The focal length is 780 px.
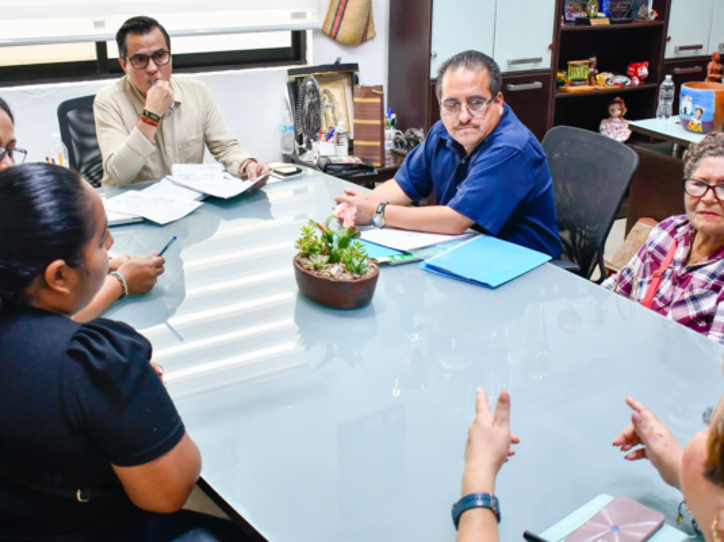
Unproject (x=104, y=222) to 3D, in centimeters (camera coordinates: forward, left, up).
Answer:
(126, 41, 8)

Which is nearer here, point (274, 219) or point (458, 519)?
point (458, 519)

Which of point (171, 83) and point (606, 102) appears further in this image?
point (606, 102)

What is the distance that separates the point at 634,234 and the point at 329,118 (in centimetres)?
160

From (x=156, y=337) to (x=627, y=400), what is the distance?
39.3 inches

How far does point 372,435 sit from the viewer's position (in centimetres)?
135

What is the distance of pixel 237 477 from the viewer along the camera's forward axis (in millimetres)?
1248

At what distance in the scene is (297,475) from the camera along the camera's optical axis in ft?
4.10

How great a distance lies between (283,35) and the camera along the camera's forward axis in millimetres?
4019

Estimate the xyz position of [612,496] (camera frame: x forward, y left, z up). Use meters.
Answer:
(1.19, -0.38, -0.34)

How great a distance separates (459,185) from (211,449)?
56.4 inches

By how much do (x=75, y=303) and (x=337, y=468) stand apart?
0.49m

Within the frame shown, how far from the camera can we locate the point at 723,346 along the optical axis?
1668 mm

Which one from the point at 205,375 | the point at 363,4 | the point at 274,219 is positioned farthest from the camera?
the point at 363,4

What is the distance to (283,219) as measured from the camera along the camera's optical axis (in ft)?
8.17

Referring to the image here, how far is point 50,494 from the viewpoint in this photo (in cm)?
114

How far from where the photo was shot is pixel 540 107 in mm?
4380

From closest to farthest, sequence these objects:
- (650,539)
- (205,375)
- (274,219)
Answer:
(650,539) → (205,375) → (274,219)

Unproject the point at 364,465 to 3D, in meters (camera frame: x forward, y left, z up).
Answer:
(1.27, 0.00, -0.31)

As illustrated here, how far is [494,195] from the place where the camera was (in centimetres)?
232

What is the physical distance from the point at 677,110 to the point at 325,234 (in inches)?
163

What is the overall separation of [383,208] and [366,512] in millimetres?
1321
